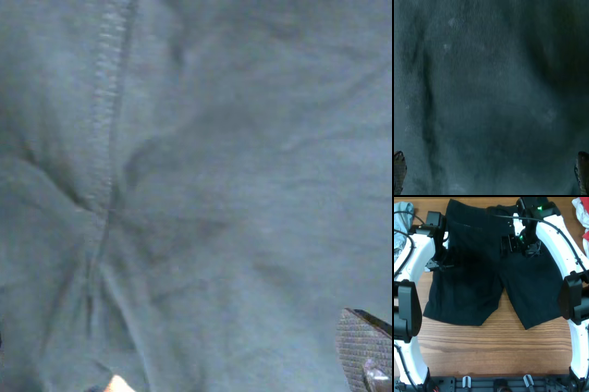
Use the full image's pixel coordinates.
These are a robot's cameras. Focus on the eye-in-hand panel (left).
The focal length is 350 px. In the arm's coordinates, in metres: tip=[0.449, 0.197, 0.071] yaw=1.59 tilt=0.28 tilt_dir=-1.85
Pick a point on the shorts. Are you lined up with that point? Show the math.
Shorts: pixel (107, 130)
Where the gripper would land: (221, 214)
Offset right in the picture: about -0.057 m
Offset up in the picture: about 0.037 m
Picture right, in the arm's axes = (cos(yaw), sin(yaw)) = (cos(1.59), sin(1.59)) = (-0.019, 1.000)
Picture up, in the arm's axes = (-sin(yaw), cos(yaw)) = (-1.000, -0.019)
Move = offset right * picture right + offset up * picture up = -0.057 * (-0.019, 1.000) + 0.037 * (-1.000, -0.019) = (-0.036, -0.058) m
New position = tip + move = (0.449, 0.197) + (-0.036, -0.058) = (0.413, 0.139) m
Length of the move = sqrt((-0.036)^2 + (-0.058)^2) = 0.068 m
Lined up (within 0.02 m)? 0.068 >= 0.02, so no
